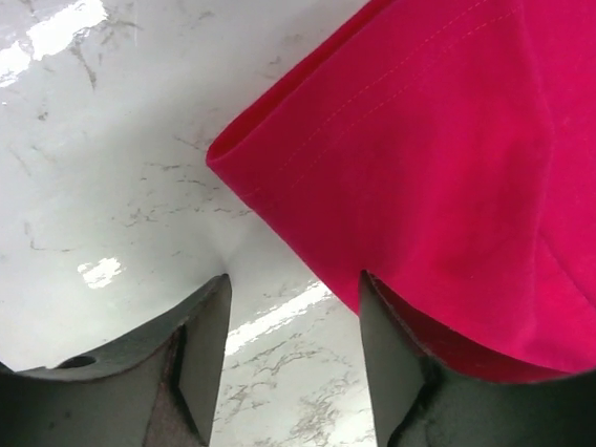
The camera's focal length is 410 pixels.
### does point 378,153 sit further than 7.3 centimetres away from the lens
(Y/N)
Y

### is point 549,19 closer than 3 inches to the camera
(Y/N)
N

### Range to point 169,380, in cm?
8.3 centimetres

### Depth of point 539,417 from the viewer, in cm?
4.6 centimetres

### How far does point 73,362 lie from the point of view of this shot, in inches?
3.0 inches

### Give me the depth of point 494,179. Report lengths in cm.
15.6 centimetres

